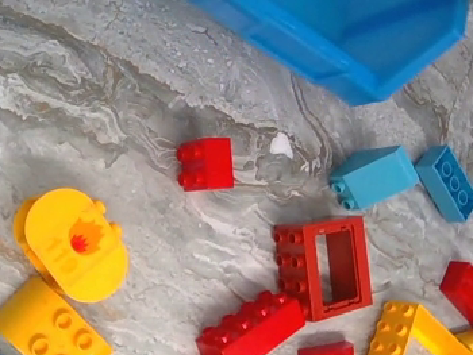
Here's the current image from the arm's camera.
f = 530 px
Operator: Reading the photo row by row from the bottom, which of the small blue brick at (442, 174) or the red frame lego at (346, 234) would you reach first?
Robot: the red frame lego
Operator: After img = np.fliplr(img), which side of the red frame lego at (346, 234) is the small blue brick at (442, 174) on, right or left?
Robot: left
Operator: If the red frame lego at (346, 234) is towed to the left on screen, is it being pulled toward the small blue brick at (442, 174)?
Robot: no
